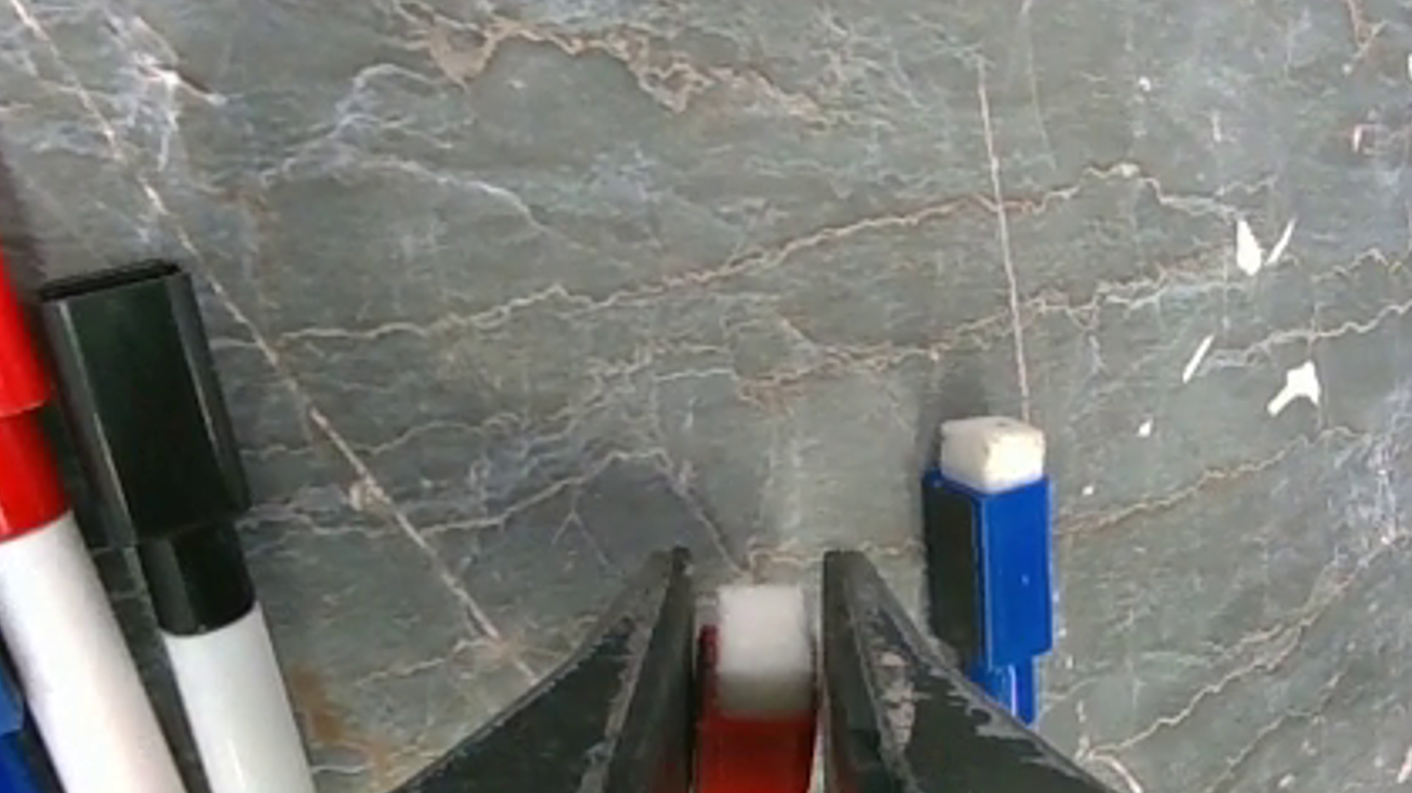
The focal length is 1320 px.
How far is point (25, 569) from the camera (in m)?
0.113
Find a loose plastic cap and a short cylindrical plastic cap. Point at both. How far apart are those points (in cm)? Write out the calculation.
Loose plastic cap: at (993, 566), depth ≈ 16.2 cm
Short cylindrical plastic cap: at (758, 784), depth ≈ 13.3 cm
Difference across the image ≈ 3.4 cm
Depth difference = 16.2 − 13.3 = 2.9 cm
Distance = √(difference across the image² + depth difference²) = √(3.4² + 2.9²) = 4.5 cm
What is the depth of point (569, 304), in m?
0.143
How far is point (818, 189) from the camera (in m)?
0.155
